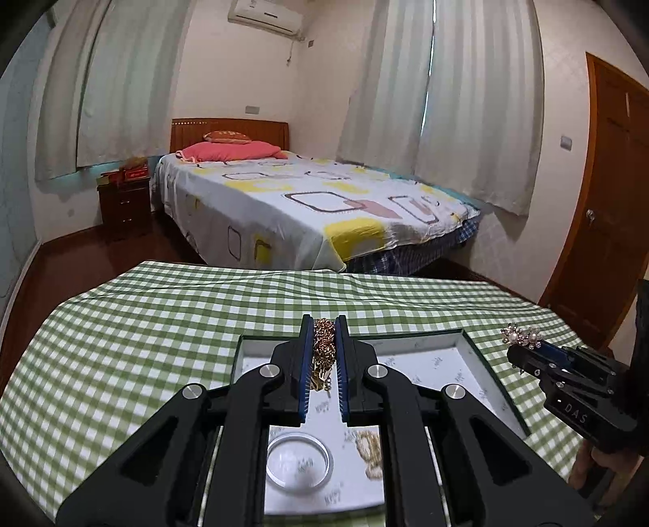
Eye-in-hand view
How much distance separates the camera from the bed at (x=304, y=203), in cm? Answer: Roughly 72.6 cm.
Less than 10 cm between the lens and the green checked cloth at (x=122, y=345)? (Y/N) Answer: N.
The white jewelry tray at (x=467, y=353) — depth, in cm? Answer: Roughly 31.9 cm.
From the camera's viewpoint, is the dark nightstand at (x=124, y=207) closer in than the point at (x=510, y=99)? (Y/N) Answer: N.
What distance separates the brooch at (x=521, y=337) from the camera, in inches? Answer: Roughly 6.6 in.
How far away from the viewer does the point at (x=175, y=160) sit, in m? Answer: Roughly 1.581 m.
